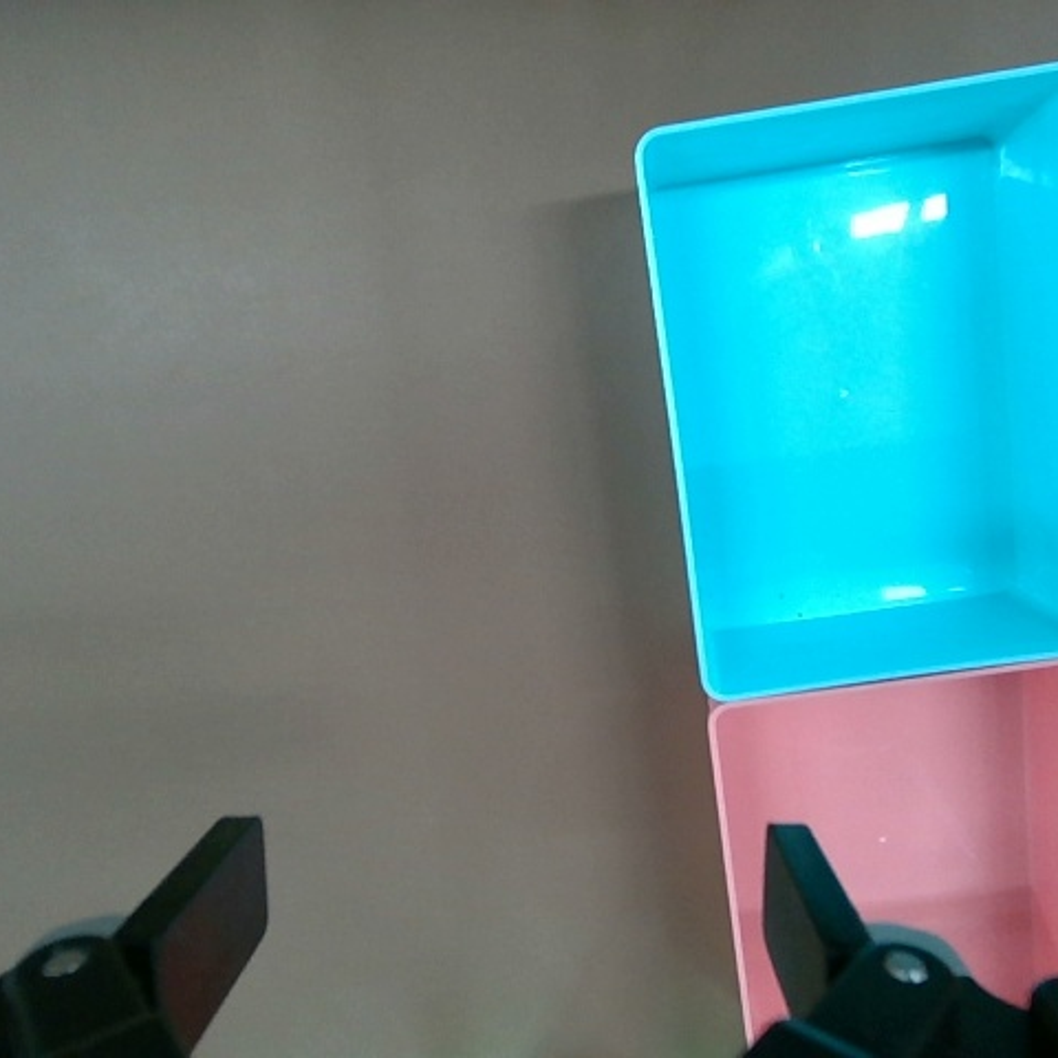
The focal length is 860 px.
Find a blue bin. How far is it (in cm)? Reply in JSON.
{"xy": [878, 265], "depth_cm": 53.3}
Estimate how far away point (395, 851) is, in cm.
61.0
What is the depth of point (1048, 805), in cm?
55.6
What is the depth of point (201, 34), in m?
0.514
